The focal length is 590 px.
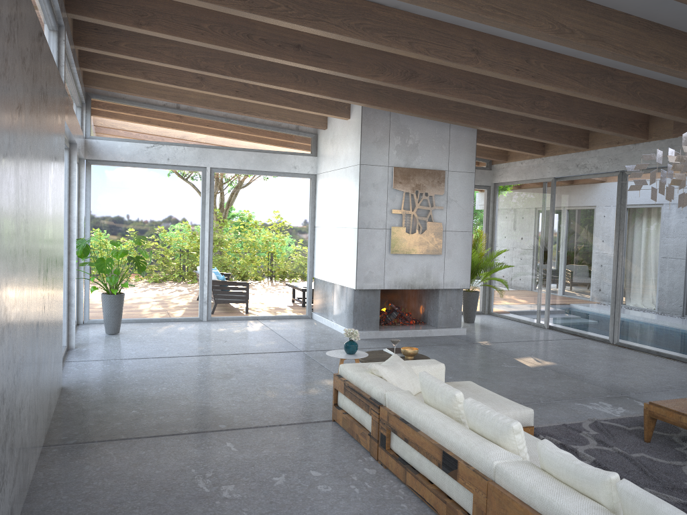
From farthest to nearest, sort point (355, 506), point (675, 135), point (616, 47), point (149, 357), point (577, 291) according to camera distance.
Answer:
point (577, 291) → point (675, 135) → point (149, 357) → point (616, 47) → point (355, 506)

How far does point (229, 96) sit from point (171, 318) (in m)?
3.94

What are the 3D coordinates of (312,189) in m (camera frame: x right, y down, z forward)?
(-0.56, -1.26, 10.99)

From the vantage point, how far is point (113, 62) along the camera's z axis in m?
8.16

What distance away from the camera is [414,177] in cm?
933

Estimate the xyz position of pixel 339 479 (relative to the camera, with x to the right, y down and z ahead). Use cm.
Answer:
(-3, 150, 402)

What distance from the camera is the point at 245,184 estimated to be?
10.6 meters

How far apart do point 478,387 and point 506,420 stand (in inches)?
82.7

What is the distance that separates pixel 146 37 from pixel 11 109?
15.9 feet

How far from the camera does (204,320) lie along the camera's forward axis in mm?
10406

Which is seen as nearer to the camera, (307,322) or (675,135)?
(675,135)

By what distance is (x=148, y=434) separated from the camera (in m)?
4.76

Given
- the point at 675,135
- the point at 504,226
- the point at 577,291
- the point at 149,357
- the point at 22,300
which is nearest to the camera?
the point at 22,300

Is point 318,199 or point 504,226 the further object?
point 504,226

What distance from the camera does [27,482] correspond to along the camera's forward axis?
3.67 m

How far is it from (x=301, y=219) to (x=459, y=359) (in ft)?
14.2

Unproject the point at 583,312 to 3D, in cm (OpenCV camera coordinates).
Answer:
(407, 93, 1009)

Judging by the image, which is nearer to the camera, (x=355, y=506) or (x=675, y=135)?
(x=355, y=506)

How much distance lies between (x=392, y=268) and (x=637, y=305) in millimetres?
3749

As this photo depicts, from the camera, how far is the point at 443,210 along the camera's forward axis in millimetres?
9594

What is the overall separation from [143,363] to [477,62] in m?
5.14

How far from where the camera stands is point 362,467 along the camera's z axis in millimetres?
4241

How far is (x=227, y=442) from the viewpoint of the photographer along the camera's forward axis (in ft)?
15.3
